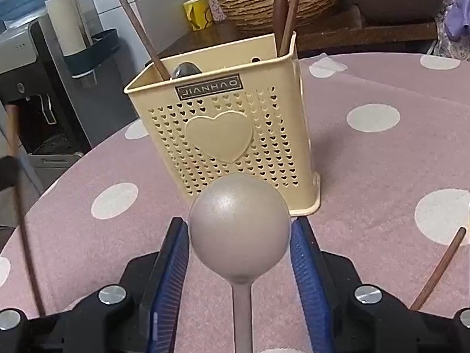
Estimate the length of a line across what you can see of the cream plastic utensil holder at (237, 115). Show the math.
Physical span ~ 13.2 cm
Edge pixels: (156, 146), (306, 121)
Apparent span = sqrt((306 - 156)**2 + (146 - 121)**2) = 152 px
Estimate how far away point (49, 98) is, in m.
0.926
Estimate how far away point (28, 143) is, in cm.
108.0
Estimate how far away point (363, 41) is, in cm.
77.4
